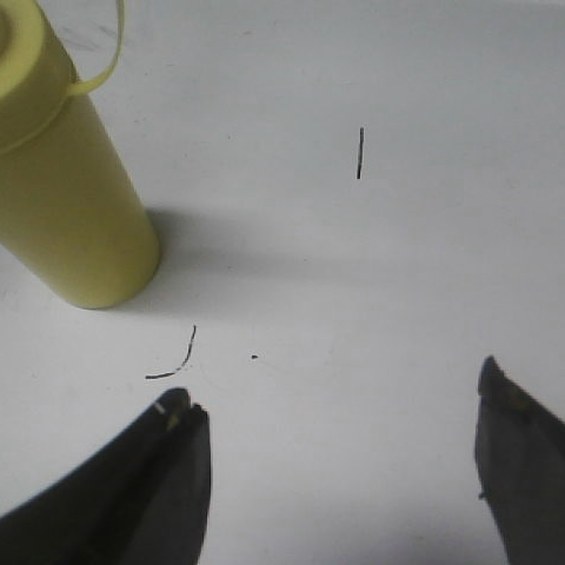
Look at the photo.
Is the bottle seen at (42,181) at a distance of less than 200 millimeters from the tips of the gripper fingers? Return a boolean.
True
